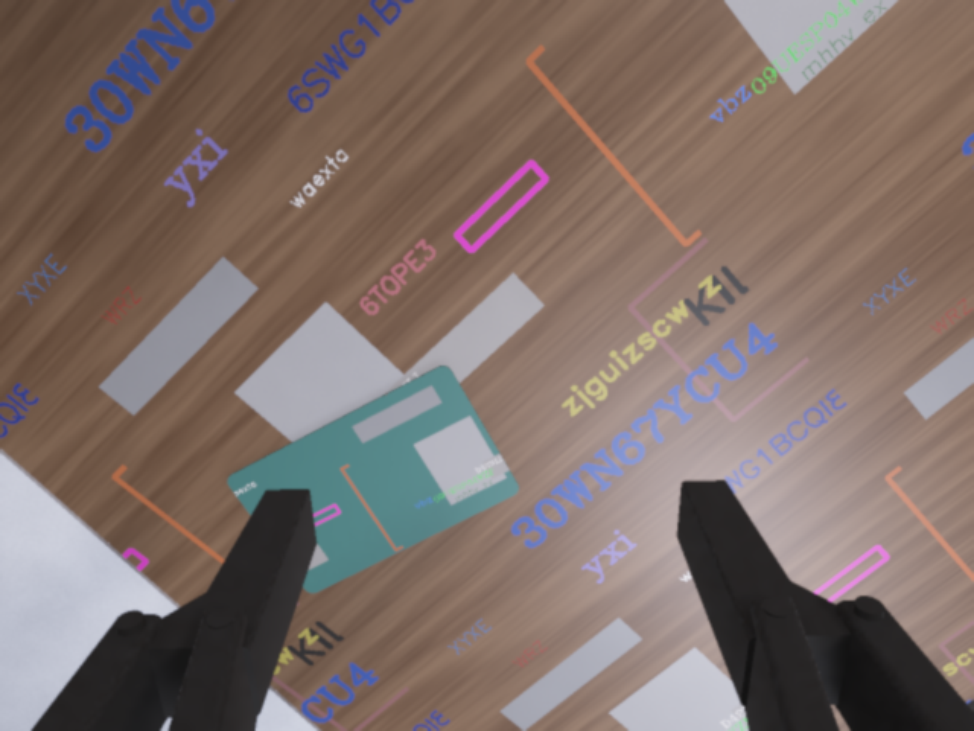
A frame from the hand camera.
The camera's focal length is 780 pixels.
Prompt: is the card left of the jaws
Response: Yes.

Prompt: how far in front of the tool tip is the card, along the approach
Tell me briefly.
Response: I'd say 8.4 cm.

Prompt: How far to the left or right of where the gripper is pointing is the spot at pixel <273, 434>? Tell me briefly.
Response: Estimate: 7.3 cm left.

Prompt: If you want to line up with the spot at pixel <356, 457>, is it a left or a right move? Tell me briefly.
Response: Confirmed: left.

